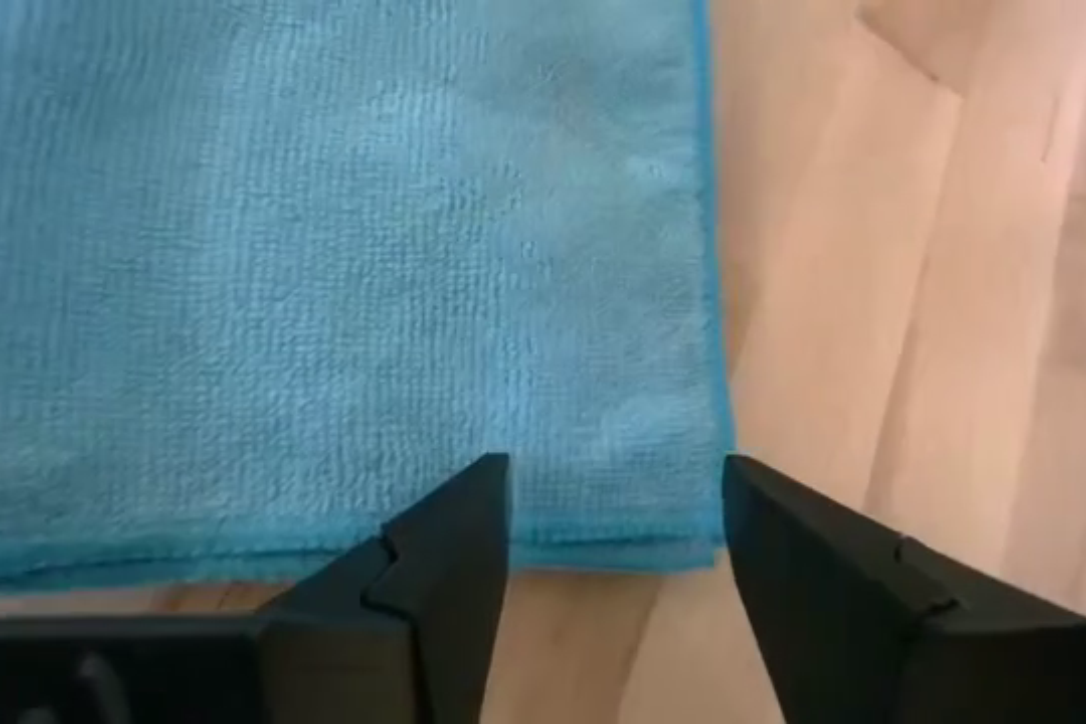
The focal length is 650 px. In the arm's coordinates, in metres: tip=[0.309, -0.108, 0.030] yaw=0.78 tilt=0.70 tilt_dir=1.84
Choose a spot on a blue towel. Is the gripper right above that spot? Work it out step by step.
Blue towel: pixel (314, 224)
Going straight down, the gripper lands at: (575, 488)
Offset right in the image: about -0.051 m
Offset up in the image: about 0.048 m
Image right, in the arm's axes = (cos(yaw), sin(yaw)) = (cos(0.78), sin(0.78)) = (0.711, 0.703)
Image up, in the arm's axes = (-sin(yaw), cos(yaw)) = (-0.703, 0.711)
Move = offset right * image right + offset up * image up = -0.051 * (0.711, 0.703) + 0.048 * (-0.703, 0.711) = (-0.070, -0.002) m
Target = tip + move = (0.309, -0.108) + (-0.070, -0.002) = (0.239, -0.110) m
Length of the move = sqrt((-0.070)^2 + (-0.002)^2) = 0.070 m
Lined up (within 0.02 m)? 0.070 >= 0.02, so no
